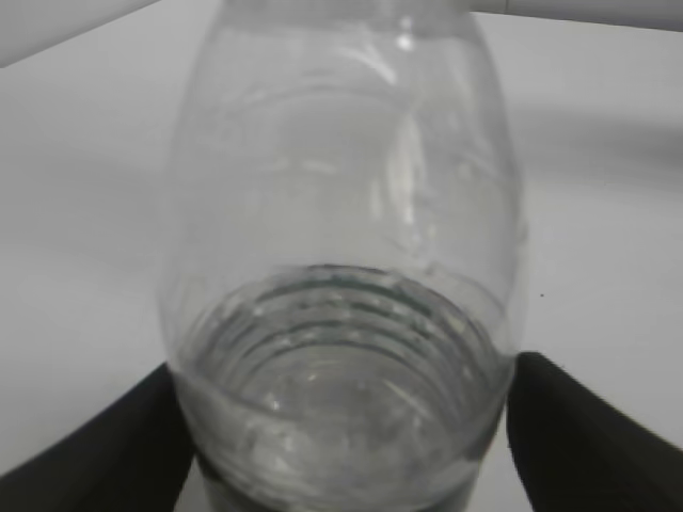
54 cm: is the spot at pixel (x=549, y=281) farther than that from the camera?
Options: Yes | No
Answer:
No
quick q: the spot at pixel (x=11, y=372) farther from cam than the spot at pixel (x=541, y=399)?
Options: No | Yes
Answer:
Yes
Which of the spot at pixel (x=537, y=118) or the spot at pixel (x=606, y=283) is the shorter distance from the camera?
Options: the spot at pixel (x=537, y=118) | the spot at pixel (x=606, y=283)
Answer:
the spot at pixel (x=606, y=283)
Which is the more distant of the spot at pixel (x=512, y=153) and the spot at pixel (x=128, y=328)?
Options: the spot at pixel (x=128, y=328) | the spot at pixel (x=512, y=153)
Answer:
the spot at pixel (x=512, y=153)
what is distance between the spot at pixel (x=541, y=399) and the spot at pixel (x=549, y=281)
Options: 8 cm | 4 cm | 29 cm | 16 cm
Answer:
16 cm
